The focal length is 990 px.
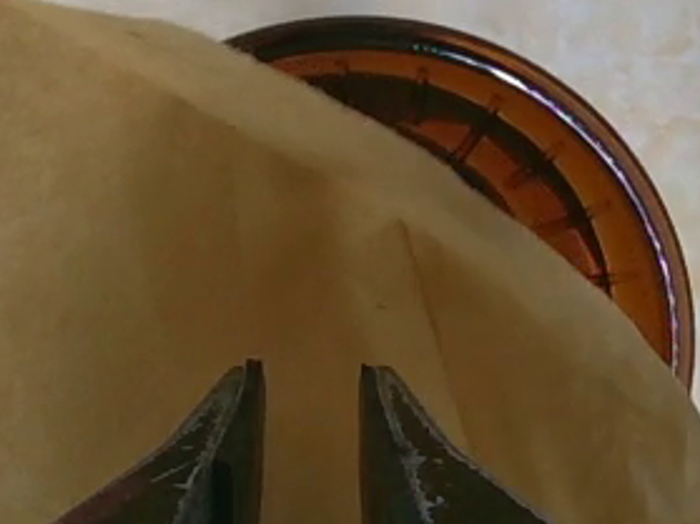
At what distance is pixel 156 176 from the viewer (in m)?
0.154

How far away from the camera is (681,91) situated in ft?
1.161

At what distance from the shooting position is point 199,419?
116mm

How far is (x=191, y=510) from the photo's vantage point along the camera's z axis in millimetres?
90

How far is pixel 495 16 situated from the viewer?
1.126 ft

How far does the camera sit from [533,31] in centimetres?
34.6

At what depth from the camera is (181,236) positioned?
15.5 centimetres

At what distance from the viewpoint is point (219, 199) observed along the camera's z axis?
0.154 metres

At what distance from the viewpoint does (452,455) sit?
0.341ft
